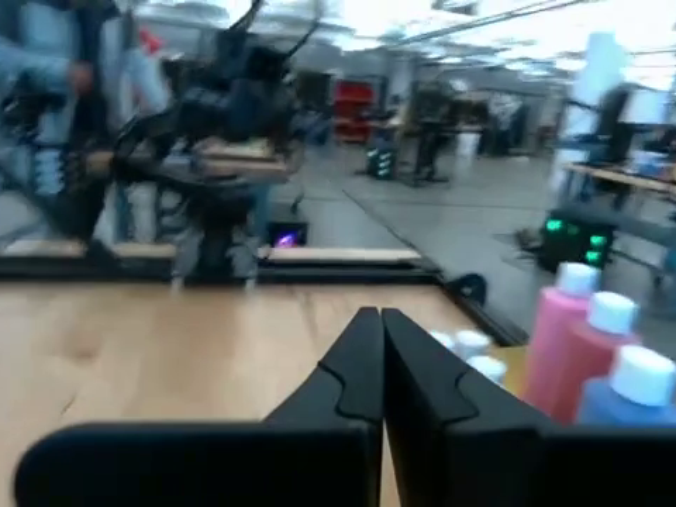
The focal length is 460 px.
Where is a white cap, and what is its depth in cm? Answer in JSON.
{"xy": [644, 371], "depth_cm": 24.3}
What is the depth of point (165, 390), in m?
0.44
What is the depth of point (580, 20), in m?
4.95
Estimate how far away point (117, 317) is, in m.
0.57
